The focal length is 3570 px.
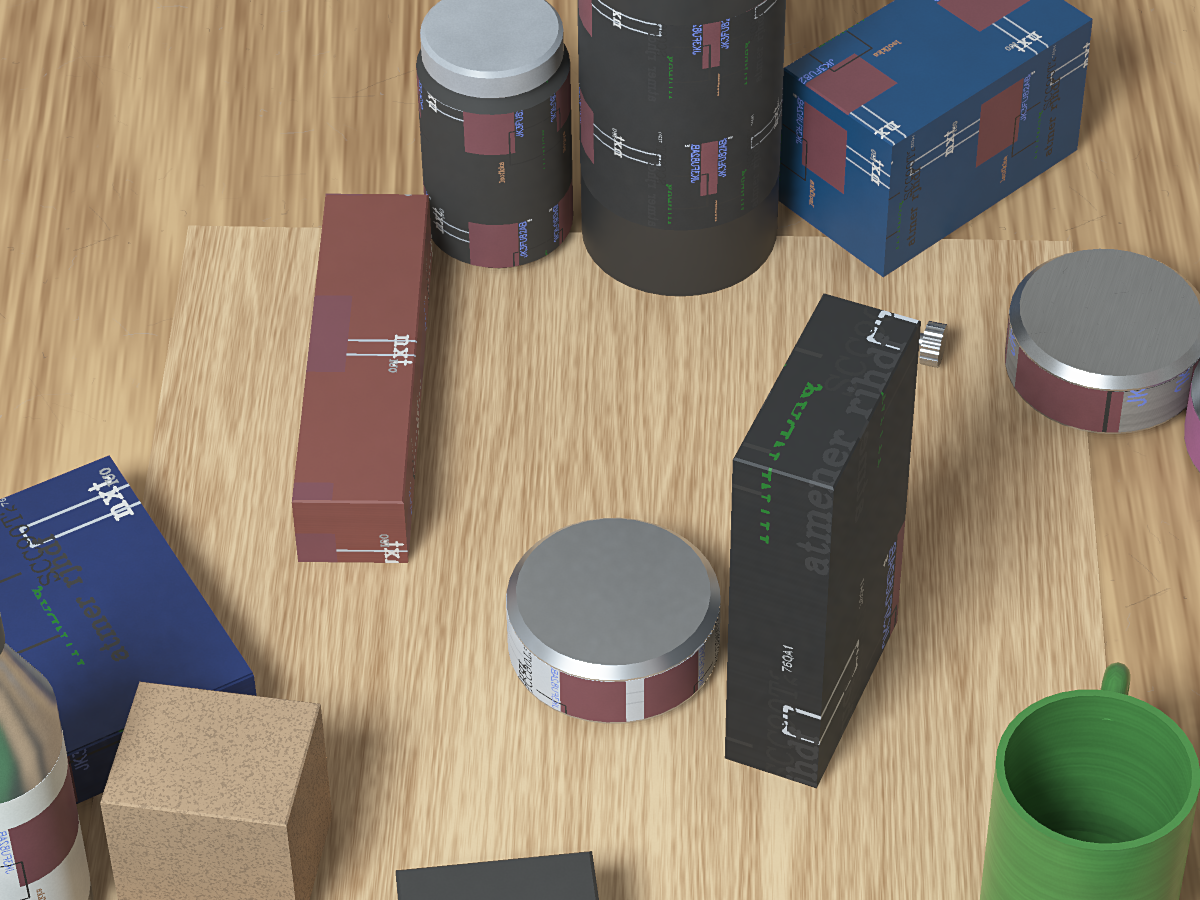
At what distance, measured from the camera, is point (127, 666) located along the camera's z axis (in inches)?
54.86

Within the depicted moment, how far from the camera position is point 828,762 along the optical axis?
4.575 ft

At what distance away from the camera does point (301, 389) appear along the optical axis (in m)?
1.539

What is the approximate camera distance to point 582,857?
1319 mm

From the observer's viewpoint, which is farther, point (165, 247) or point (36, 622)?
point (165, 247)

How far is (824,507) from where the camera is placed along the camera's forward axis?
4.168ft

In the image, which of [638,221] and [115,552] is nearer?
[115,552]

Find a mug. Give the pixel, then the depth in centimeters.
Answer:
(1093, 795), 135.1 centimeters

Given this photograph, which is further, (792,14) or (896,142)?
(792,14)

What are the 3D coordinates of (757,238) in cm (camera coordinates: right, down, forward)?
(6.9, -9.3, 157.2)

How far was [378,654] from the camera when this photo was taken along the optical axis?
1.437m

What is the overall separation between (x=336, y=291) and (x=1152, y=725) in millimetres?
418

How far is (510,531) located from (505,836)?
157 millimetres

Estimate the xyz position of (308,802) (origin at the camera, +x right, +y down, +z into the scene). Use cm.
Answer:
(-10.8, 13.1, 132.9)

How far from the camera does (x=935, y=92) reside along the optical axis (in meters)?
1.547

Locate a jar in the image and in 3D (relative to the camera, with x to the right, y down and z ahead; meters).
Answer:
(496, 129), at (-0.044, -0.136, 1.521)

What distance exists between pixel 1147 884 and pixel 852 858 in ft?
0.425

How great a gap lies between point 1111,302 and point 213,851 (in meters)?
0.466

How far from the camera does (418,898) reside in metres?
1.307
